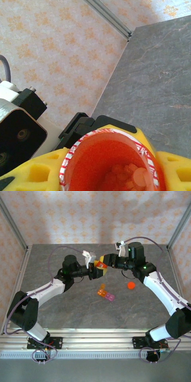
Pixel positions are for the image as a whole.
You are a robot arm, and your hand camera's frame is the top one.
Does reaching the bottle seen at (85, 165) mean moving the hand left or right?
Left.
Range to the bottle seen at (85, 165) (centimeters)?
Around 8.3 centimeters.
